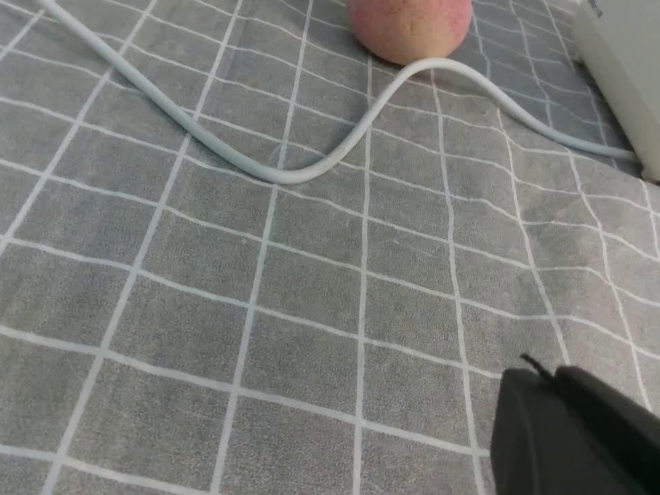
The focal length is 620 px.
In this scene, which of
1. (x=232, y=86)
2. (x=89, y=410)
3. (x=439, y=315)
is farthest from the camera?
(x=232, y=86)

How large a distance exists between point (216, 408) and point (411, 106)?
0.246 metres

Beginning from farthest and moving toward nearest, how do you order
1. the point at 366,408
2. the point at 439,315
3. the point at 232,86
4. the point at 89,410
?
the point at 232,86 → the point at 439,315 → the point at 366,408 → the point at 89,410

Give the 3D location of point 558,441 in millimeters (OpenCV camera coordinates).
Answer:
(33, 28, 93)

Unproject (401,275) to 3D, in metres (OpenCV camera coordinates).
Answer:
(0.032, 0.013, 0.282)

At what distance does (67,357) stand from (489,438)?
6.11 inches

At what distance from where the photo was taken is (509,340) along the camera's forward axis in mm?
280

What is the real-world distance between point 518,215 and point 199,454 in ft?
0.754

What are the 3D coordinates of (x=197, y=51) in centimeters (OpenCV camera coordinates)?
(-7.4, -10.9, 34.6)

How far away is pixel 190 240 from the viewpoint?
248 mm

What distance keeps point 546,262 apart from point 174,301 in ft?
0.648

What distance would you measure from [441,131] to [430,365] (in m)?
0.175

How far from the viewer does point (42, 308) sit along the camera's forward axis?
0.674ft

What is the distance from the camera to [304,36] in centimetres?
39.9

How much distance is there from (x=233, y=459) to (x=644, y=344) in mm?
221

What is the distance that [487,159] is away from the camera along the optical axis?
0.374 meters

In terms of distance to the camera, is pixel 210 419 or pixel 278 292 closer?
pixel 210 419

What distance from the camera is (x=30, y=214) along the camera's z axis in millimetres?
229

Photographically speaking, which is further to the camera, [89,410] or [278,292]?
[278,292]

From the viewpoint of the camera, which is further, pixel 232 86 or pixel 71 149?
pixel 232 86

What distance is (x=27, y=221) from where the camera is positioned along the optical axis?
0.227 metres

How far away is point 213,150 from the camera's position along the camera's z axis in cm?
28.8

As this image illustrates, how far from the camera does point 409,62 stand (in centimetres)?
40.8
